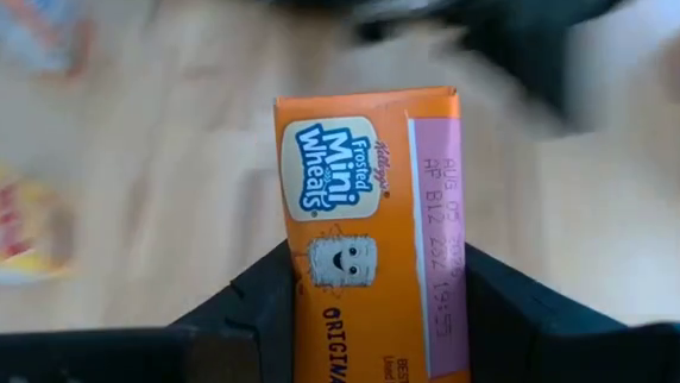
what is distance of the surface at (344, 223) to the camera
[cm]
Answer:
About 7.8 cm.
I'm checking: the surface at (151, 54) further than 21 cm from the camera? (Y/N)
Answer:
Y
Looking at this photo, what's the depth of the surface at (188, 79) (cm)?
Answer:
Somewhere near 41.0 cm.
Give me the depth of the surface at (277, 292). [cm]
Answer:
Looks like 7.2 cm.
